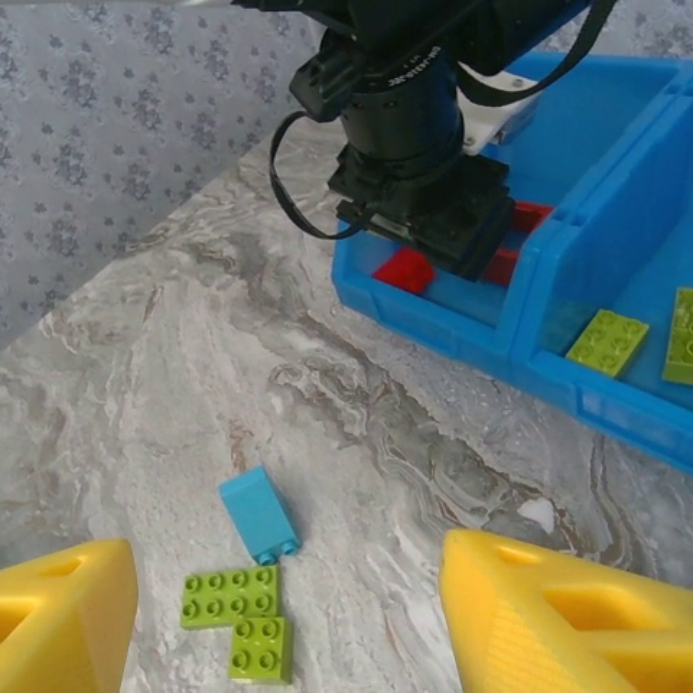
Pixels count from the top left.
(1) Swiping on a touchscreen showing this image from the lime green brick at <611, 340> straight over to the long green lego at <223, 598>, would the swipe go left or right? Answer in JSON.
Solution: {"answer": "left"}
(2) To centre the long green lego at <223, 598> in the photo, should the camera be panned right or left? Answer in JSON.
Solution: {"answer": "left"}
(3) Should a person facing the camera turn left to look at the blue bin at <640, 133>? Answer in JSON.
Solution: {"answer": "yes"}
